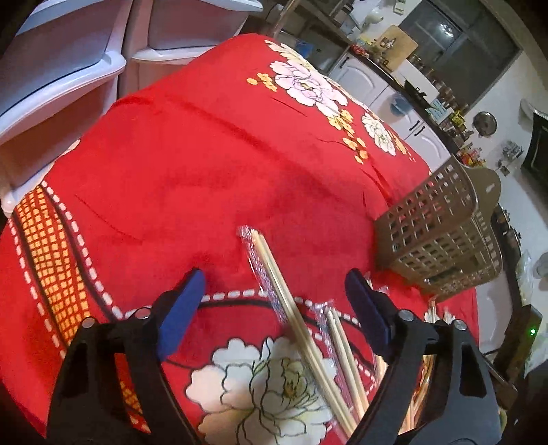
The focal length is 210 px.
Tell me: the spot at (x=115, y=293) or the spot at (x=371, y=183), which is nearer the camera? the spot at (x=115, y=293)
what depth is the spot at (x=179, y=370) at 7.7 centimeters
The spot at (x=417, y=126) or the spot at (x=177, y=148), which one's closer? the spot at (x=177, y=148)
Please tell me the depth of the spot at (x=270, y=272) as seen from the camera. 13.2 centimeters
Say the depth of the spot at (x=243, y=210). 14.4 centimeters
Based on this photo, what's the distance between the spot at (x=243, y=210) and the spot at (x=179, y=370)? 10.9 centimeters
What's the distance between the spot at (x=417, y=126) and the spot at (x=371, y=183)? 162.3 centimeters
So how far is the spot at (x=177, y=148) from the spot at (x=270, y=272)? 11.2 centimeters
